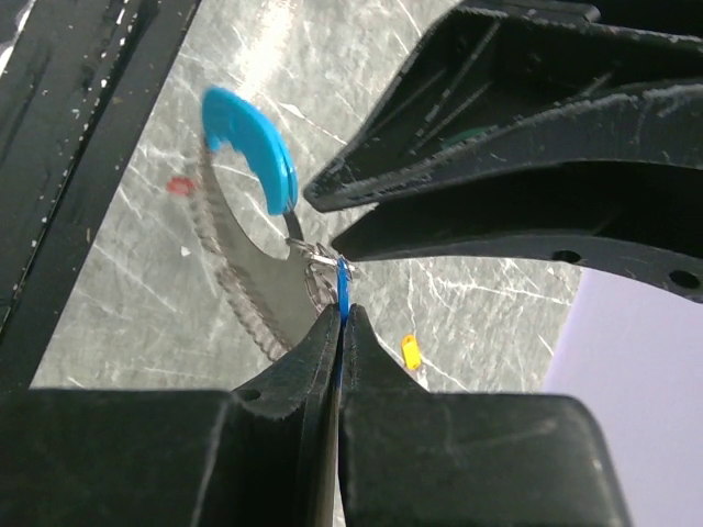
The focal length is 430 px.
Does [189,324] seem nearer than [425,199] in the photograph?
No

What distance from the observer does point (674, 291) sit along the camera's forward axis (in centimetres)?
13.0

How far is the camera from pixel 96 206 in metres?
0.369

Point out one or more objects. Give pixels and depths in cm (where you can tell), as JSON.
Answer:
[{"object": "flat blue key", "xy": [342, 279]}, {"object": "red key", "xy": [179, 187], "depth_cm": 39.8}]

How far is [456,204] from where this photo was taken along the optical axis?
15.3cm

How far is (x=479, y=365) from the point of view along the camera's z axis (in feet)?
2.149

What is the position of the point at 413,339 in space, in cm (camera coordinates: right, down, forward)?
(7.2, 10.4, 57.4)

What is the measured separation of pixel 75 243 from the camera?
364 millimetres

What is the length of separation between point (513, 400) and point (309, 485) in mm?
42

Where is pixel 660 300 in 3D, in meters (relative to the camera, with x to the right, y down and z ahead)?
(0.466, 0.060, 0.662)

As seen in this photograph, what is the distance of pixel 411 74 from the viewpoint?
0.147 metres

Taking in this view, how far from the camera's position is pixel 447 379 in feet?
2.044

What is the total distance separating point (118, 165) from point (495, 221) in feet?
1.149

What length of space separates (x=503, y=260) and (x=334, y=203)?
0.551m

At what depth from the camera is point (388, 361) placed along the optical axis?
95mm

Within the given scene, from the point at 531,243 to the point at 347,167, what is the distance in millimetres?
66

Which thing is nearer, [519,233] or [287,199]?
[519,233]

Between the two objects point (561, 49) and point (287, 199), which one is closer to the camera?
point (561, 49)
